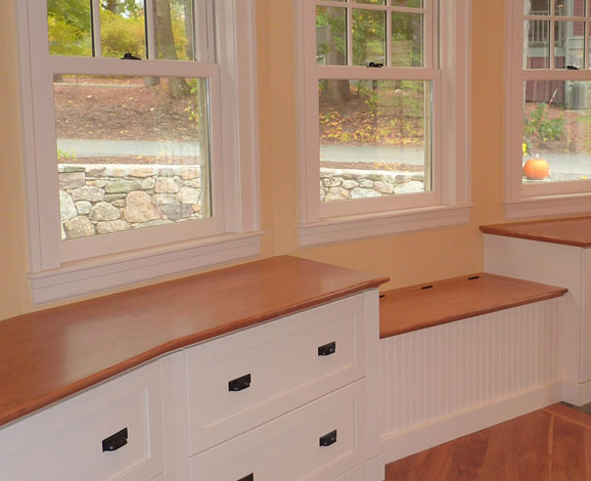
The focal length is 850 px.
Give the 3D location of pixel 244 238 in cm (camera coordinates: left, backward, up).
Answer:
(19, -324, 1)

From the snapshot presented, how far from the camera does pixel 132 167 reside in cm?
291

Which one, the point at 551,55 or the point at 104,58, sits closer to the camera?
the point at 104,58

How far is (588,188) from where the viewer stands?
451 cm

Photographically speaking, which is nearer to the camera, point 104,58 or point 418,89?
point 104,58

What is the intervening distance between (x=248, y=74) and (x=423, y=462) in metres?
1.63

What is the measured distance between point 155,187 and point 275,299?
2.18ft

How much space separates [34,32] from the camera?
248 cm

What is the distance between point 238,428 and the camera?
2.49 meters

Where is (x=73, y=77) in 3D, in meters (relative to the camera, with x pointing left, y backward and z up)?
(0.71, -2.69, 0.52)

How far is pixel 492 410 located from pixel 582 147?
1.64m

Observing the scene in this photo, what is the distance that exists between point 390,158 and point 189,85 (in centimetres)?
115

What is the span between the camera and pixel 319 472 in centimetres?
283

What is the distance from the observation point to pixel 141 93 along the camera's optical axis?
2911 millimetres

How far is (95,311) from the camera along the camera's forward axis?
2562 millimetres

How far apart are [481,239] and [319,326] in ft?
5.63

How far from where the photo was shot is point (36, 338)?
89.3 inches

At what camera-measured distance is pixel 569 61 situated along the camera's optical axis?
14.4 ft

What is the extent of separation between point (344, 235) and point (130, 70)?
4.07 feet

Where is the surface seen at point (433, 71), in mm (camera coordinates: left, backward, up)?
(-635, -3924, 782)

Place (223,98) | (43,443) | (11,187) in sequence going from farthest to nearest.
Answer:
(223,98)
(11,187)
(43,443)

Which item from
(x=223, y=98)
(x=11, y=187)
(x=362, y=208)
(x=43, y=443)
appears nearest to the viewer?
(x=43, y=443)

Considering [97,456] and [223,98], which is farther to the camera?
[223,98]
